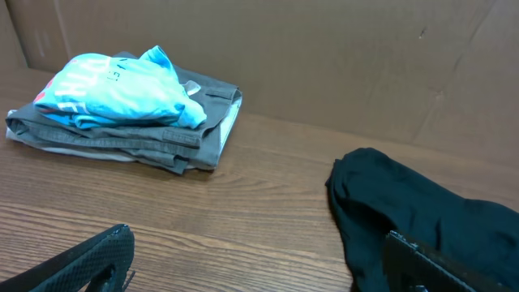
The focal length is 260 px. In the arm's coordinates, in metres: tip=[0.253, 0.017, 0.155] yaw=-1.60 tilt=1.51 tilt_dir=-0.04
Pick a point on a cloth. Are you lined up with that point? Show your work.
Cloth: at (109, 92)
Spot straight below the gripper: below the picture
Error right in the picture: about -0.182 m
Error up in the picture: about 0.254 m
Picture right, in the arm's axes = (cos(yaw), sin(yaw)) = (cos(-1.60), sin(-1.60)) = (-0.029, -1.000)
Picture up, in the arm's axes = (-sin(yaw), cos(yaw)) = (1.000, -0.029)
Move = error right * picture right + error up * picture up = -0.182 * (-0.029, -1.000) + 0.254 * (1.000, -0.029) = (0.259, 0.175) m
Goal = tip + move = (0.253, 0.017) + (0.259, 0.175) = (0.512, 0.192) m
Length of the move = sqrt(0.259^2 + 0.175^2) = 0.313 m
Lined up (within 0.02 m)? 0.313 >= 0.02, so no
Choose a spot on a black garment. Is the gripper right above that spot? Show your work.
Black garment: at (386, 199)
Spot straight below the gripper: below the picture
Error right in the picture: about 0.211 m
Error up in the picture: about 0.224 m
Picture right, in the arm's axes = (cos(yaw), sin(yaw)) = (cos(-1.60), sin(-1.60)) = (-0.029, -1.000)
Picture up, in the arm's axes = (-sin(yaw), cos(yaw)) = (1.000, -0.029)
Move = error right * picture right + error up * picture up = 0.211 * (-0.029, -1.000) + 0.224 * (1.000, -0.029) = (0.218, -0.217) m
Goal = tip + move = (0.253, 0.017) + (0.218, -0.217) = (0.471, -0.200) m
Length of the move = sqrt(0.218^2 + (-0.217)^2) = 0.308 m
Lined up (within 0.02 m)? 0.308 >= 0.02, so no
